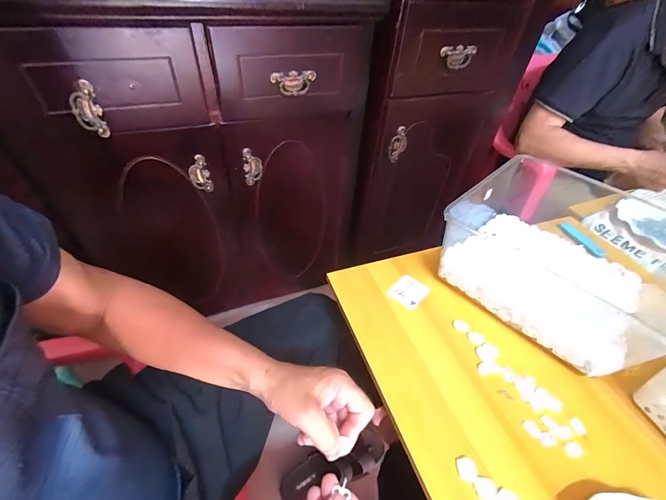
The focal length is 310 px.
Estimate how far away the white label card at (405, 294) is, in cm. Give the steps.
Endpoints: (394, 283), (421, 301)
Actual span ~ 5.6 cm
Span in pixels = sqrt((421 - 394)**2 + (301 - 283)**2) = 32 px
Depth = focal length * actual span / span in pixels = 310 * 5.6 / 32 = 54.2 cm
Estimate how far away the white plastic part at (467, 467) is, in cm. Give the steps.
Endpoints: (467, 456), (467, 482)
Actual span ~ 2.9 cm
Span in pixels = 482 - 456 = 26 px
Depth = focal length * actual span / span in pixels = 310 * 2.9 / 26 = 34.6 cm
